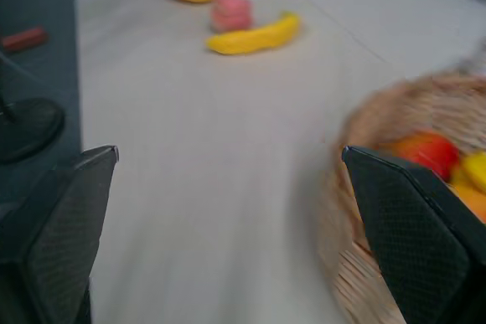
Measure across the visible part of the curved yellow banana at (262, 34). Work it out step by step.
Real size ~ 12.7 cm
Opposite edges: (215, 51), (300, 22)
Apparent size = sqrt((300 - 215)**2 + (51 - 22)**2) = 90 px
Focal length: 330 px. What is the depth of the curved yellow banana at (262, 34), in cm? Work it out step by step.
Depth = focal length * real size / apparent size = 330 * 12.7 / 90 = 46.6 cm
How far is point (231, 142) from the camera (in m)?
0.348
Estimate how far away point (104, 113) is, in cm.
39.9
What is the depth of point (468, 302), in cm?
5.7
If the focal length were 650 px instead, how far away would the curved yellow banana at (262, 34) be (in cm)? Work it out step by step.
Depth = focal length * real size / apparent size = 650 * 12.7 / 90 = 91.7 cm
